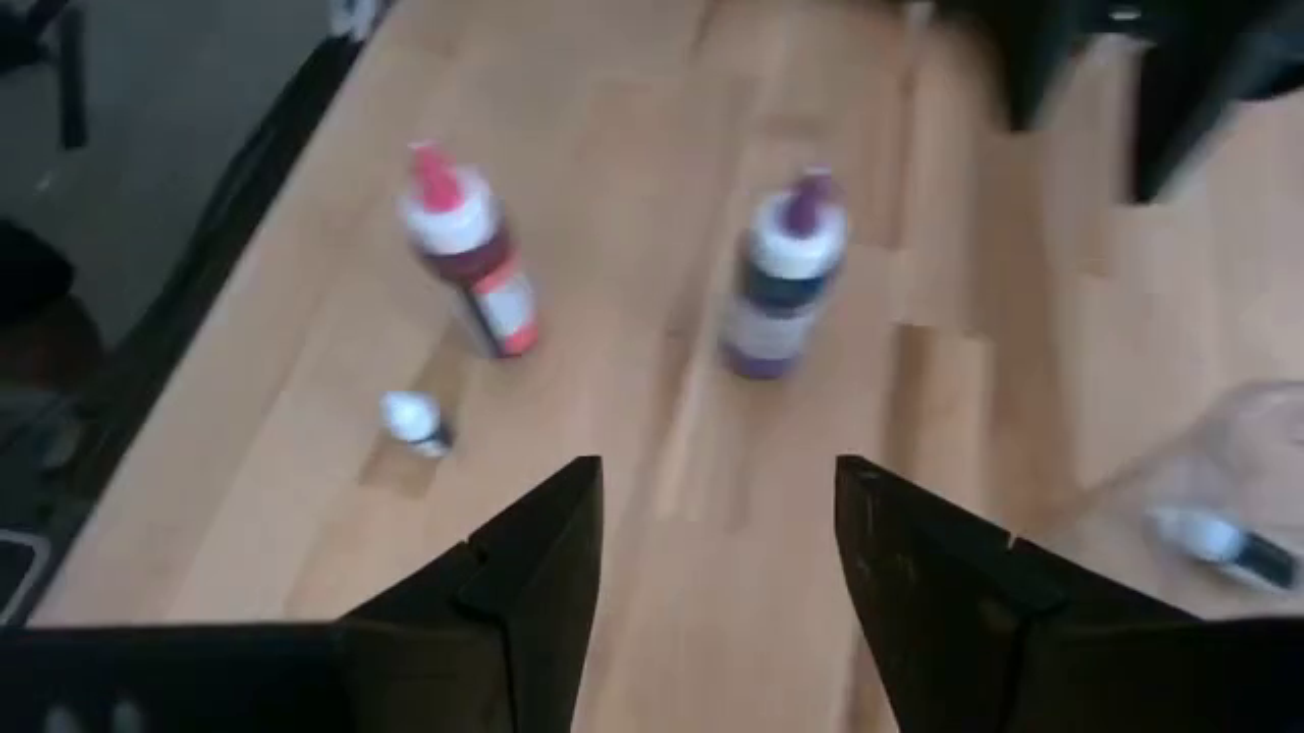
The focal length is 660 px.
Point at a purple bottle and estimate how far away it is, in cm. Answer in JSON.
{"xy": [799, 227], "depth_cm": 21.0}
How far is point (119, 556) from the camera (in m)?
0.27
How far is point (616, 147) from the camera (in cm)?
35.3
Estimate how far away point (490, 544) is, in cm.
7.4
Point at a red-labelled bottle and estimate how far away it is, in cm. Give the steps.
Position in the image: (451, 206)
Opposite edges: (428, 265), (508, 233)
Size in pixels = sqrt((508 - 428)**2 + (265 - 233)**2) = 86 px
True size ~ 3.0 cm
Depth = focal length * true size / size in pixels = 660 * 3.0 / 86 = 23.0 cm
